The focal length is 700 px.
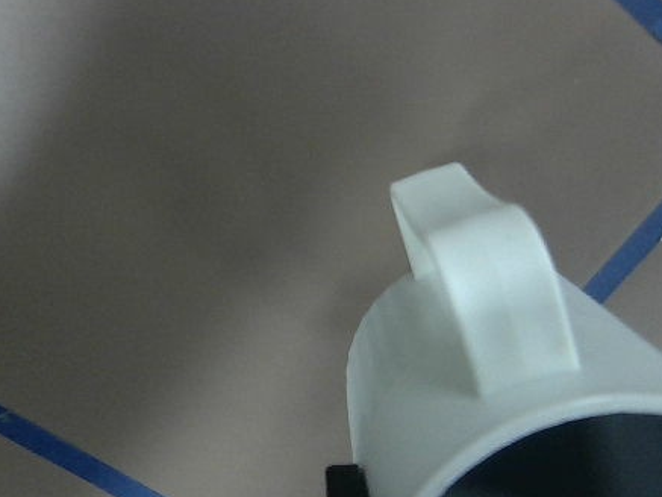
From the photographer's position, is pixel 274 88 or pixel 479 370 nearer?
pixel 479 370

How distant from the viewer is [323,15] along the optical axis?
19.3cm

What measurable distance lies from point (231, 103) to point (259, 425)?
0.344 ft

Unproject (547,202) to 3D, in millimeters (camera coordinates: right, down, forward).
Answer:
(66, -14, 217)

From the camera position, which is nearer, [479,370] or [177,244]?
[479,370]

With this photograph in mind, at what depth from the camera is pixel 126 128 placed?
197 mm

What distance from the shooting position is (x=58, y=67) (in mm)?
190

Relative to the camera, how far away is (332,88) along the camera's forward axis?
200 millimetres

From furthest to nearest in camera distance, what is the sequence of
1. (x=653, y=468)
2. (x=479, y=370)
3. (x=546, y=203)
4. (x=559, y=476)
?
(x=546, y=203), (x=559, y=476), (x=653, y=468), (x=479, y=370)

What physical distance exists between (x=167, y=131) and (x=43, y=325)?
72 millimetres

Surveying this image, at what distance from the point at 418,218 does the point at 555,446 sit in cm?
9.3

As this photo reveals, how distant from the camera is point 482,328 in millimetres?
125

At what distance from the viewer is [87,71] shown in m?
0.192

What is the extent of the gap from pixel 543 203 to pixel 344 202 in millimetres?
61

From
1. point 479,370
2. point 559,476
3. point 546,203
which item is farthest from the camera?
point 546,203

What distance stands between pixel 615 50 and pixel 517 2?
33 mm

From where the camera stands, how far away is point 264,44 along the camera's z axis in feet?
0.637

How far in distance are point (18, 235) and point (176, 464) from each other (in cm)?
9.1

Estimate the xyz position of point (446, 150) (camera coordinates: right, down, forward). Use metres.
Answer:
(0.034, -0.029, 0.209)

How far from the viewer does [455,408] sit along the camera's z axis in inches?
5.13

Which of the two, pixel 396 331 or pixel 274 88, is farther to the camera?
pixel 274 88

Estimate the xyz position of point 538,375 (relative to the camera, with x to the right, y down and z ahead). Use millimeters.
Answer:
(37, 23, 127)

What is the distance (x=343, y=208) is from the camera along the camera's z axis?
211 mm
